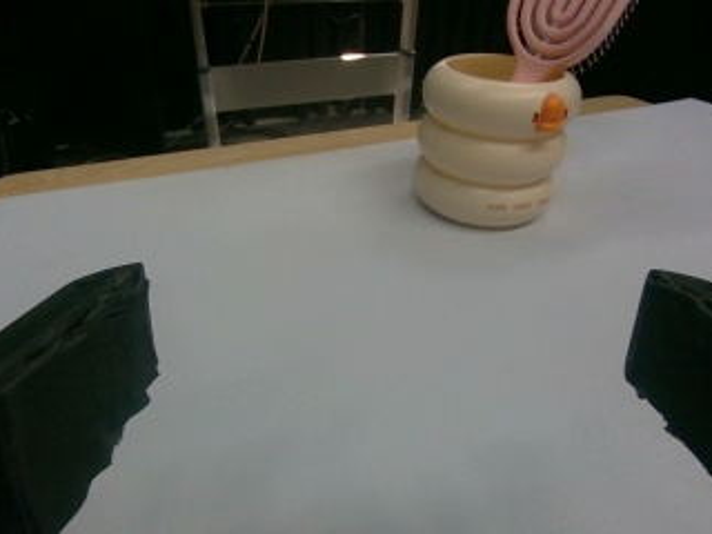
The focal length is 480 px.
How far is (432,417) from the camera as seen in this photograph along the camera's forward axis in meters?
0.21

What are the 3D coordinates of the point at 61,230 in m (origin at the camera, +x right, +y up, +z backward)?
(-0.202, 0.025, -0.324)

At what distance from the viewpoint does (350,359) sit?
23.8cm

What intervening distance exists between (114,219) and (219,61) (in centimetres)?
160.7

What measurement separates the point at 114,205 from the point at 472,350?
0.28 meters

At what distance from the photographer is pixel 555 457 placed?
19.8 cm

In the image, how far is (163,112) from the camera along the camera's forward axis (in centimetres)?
166.0

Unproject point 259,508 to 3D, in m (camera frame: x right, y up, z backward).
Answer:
(-0.036, -0.089, -0.176)

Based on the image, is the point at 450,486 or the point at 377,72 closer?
the point at 450,486

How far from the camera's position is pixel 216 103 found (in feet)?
5.55

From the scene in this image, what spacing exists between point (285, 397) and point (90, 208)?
0.23m

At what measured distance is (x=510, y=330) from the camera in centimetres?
25.9

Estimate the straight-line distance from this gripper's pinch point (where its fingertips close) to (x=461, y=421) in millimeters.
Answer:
120

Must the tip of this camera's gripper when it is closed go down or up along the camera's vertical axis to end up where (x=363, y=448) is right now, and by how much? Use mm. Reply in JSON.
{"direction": "down", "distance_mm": 67}

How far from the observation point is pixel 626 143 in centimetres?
48.7

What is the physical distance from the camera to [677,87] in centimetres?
95.0

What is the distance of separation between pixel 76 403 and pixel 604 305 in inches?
11.03

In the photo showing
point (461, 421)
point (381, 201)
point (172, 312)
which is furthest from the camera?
point (381, 201)

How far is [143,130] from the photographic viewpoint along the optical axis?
1658mm

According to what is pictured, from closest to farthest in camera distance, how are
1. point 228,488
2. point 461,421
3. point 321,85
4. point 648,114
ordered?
point 228,488
point 461,421
point 648,114
point 321,85

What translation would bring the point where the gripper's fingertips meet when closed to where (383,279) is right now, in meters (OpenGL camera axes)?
(0.010, 0.000, -0.178)

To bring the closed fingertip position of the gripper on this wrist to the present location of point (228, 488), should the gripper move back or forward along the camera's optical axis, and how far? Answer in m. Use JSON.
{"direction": "forward", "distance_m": 0.068}

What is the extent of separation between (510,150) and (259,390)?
0.690 feet

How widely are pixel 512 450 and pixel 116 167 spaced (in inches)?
16.67

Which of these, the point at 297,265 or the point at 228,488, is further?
the point at 297,265

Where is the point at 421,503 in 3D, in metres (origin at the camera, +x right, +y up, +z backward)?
(0.024, -0.089, -0.180)
